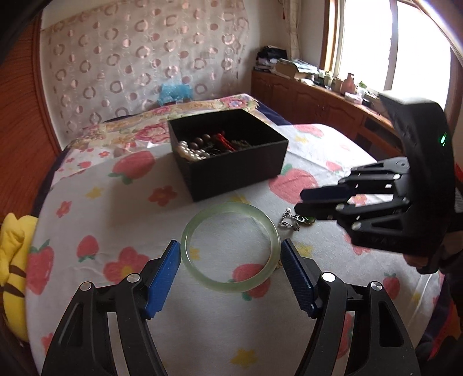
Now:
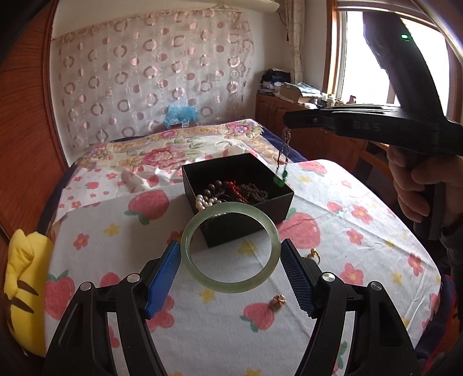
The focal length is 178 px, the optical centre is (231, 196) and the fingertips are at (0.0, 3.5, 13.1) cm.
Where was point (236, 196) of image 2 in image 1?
[225, 148]
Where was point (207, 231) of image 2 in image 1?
[192, 184]
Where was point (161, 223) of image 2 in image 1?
[144, 182]
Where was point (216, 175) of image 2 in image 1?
[205, 130]
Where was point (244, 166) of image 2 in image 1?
[236, 121]
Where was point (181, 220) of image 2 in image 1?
[166, 177]
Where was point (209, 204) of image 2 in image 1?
[196, 155]
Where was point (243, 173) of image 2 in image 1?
[234, 128]
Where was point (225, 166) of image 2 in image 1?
[215, 121]
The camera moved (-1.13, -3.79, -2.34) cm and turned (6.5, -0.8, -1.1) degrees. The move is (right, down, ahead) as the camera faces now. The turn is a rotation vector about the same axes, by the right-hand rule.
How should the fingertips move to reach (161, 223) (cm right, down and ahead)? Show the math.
Match in image 1: (144, 182)
Lens distortion: too large to triangulate
Depth by eye ≈ 25.3 cm
Right of the camera ≈ -10.6 cm
Down from the camera ≈ 4.1 cm
From the fingertips = (right, down, depth) - fingertips = (-10.6, 4.1, 25.3) - (0.0, 3.5, 13.1) = (-10.6, 0.6, 12.2) cm
If I closed now, would that point be between the fingertips? no
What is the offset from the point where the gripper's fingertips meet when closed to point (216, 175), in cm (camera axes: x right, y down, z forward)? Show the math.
Match in image 1: (205, 130)
Lens distortion: too large to triangulate
Depth by eye ≈ 30.5 cm
Right of the camera = (x - centre x) * depth / focal length = (216 - 231) * 30.5 / 178 = -2.6 cm
Down from the camera = (y - centre y) * depth / focal length = (175 - 196) * 30.5 / 178 = -3.6 cm
From the fingertips = (right, down, depth) - fingertips = (-2.6, -3.6, 30.5) - (0.0, 3.5, 13.1) = (-2.6, -7.1, 17.4) cm
If I closed now, would that point be between the fingertips? no
